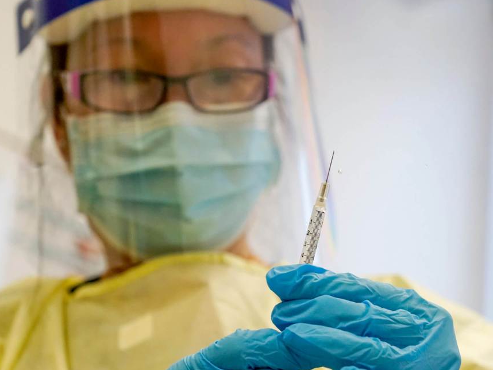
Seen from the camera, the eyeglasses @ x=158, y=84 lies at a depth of 55.8 centimeters.
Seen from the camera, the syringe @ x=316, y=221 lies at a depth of 43.2 centimeters.
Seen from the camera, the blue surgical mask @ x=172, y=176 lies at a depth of 55.5 centimeters.
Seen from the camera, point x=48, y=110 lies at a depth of 60.2 centimeters.
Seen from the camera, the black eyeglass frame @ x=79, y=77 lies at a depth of 56.8 centimeters.
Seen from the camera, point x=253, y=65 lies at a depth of 57.7 centimeters.
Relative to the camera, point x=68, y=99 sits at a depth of 57.8 centimeters.
